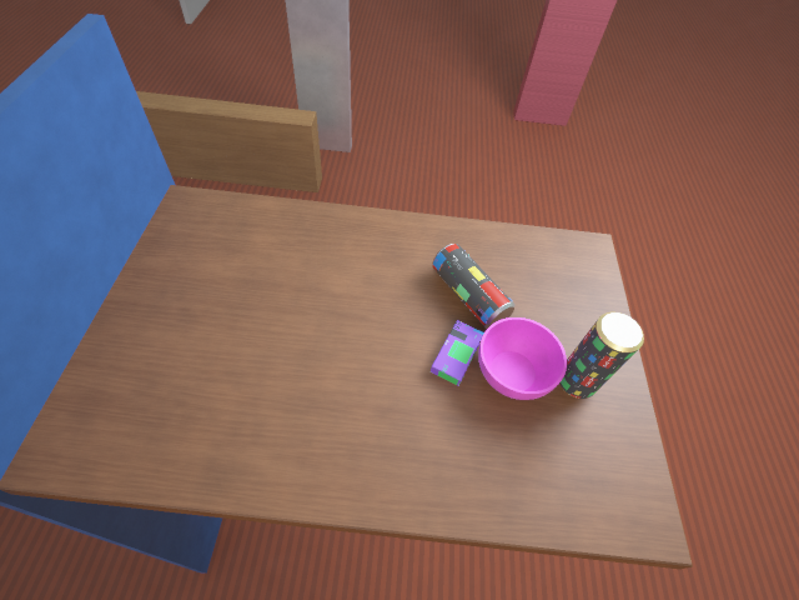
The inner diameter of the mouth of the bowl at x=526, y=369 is 10.4 centimetres.
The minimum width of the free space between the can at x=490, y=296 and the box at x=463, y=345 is 0.9 centimetres.
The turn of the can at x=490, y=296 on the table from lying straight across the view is 57°.
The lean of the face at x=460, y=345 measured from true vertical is 90°.
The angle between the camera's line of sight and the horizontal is 54°.
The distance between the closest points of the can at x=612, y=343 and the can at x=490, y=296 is 9.7 centimetres.
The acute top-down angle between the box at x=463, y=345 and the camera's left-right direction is 62°.
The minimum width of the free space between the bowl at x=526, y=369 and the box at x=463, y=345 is 0.8 centimetres.
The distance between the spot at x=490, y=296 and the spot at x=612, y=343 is 17.6 centimetres.
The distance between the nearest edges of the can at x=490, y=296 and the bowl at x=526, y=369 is 1.1 centimetres.
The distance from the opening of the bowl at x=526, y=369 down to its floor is 4.8 centimetres.
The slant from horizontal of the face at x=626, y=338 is 0°.
